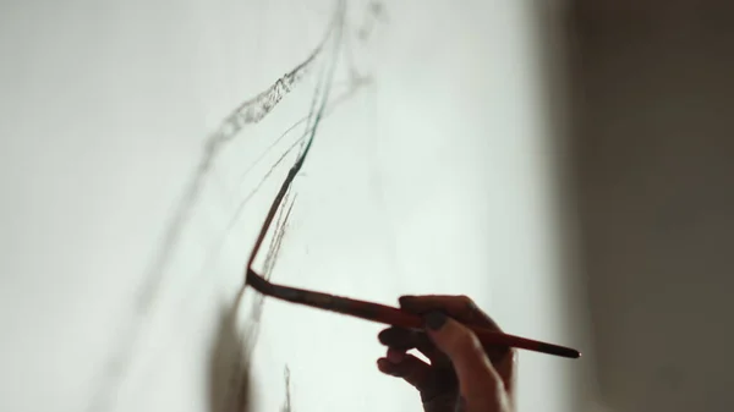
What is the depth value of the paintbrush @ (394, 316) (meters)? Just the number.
0.508
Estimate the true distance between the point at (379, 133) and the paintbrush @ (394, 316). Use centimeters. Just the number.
19.4
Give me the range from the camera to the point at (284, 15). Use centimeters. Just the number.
54.5
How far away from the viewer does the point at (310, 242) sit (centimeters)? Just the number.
56.7
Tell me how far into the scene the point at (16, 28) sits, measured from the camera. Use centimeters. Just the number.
39.3
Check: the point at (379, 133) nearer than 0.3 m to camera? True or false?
False
